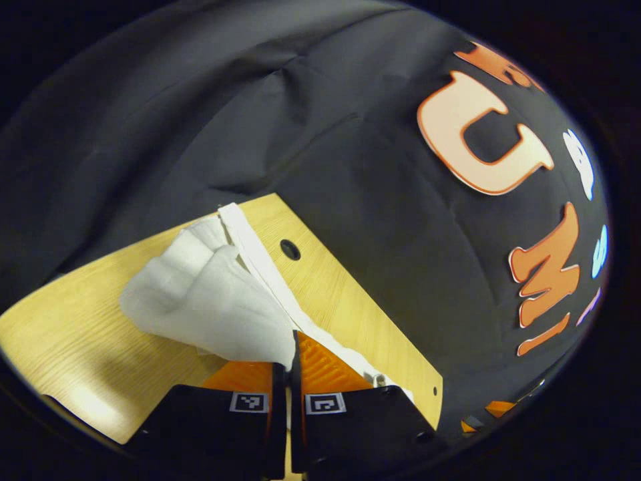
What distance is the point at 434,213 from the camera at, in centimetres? approx. 43.7 centimetres
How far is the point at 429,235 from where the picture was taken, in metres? approx. 0.463 metres
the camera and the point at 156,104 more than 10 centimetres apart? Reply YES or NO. YES
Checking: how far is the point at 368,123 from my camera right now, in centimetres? approx. 39.2 centimetres
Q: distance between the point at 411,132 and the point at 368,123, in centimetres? approx. 9.5 centimetres
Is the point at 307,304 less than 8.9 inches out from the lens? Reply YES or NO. NO
